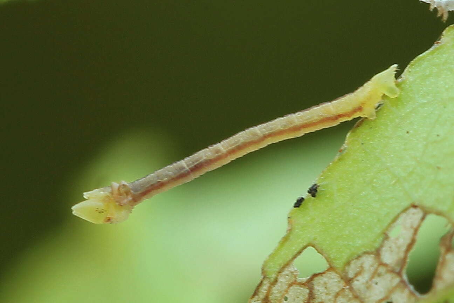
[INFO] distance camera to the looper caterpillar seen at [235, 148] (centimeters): 3.0
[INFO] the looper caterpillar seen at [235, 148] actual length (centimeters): 1.5
